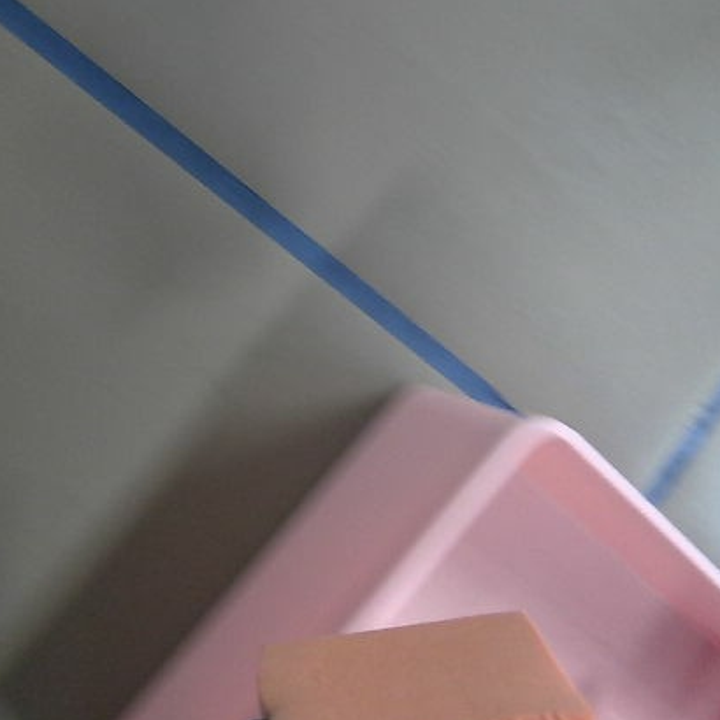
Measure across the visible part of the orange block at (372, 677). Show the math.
Real span ≈ 6.1 cm
Edge pixels: (259, 677), (568, 677)
Span in the image = 568 − 259 = 309 px
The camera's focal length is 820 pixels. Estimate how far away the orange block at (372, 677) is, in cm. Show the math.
Distance from the camera = focal length × real span / span in the image = 820 × 6.1 / 309 = 16.2 cm
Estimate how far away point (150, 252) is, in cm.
31.1
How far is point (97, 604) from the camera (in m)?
0.322
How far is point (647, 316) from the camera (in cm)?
40.1
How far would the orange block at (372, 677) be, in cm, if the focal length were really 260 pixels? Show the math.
Distance from the camera = focal length × real span / span in the image = 260 × 6.1 / 309 = 5.1 cm
